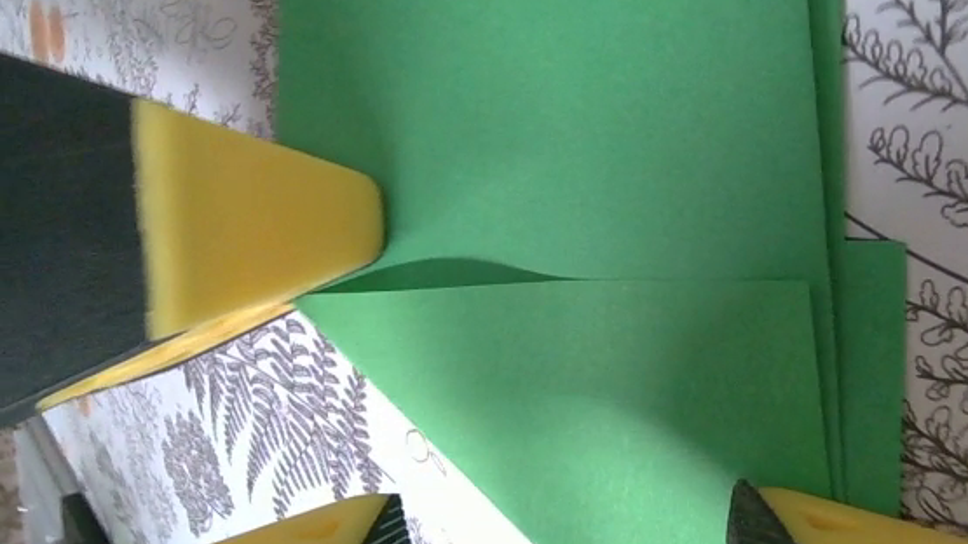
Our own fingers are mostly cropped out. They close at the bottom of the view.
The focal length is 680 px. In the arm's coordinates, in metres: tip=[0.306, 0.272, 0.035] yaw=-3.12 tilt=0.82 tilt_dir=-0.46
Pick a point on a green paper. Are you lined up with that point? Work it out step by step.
Green paper: at (602, 407)
Spot straight below the gripper: (653, 479)
Gap right in the image: about -0.009 m
Gap up in the image: about 0.010 m
Image right, in the arm's axes = (cos(yaw), sin(yaw)) = (cos(-3.12), sin(-3.12)) = (-1.000, -0.022)
Image up, in the arm's axes = (-sin(yaw), cos(yaw)) = (0.022, -1.000)
Move = gap right * image right + gap up * image up = -0.009 * (-1.000, -0.022) + 0.010 * (0.022, -1.000) = (0.009, -0.010) m
Goal = tip + move = (0.306, 0.272) + (0.009, -0.010) = (0.315, 0.262) m
Distance to move = sqrt(0.009^2 + (-0.010)^2) = 0.013 m
Lined up (within 0.02 m)? 0.013 < 0.02, so yes
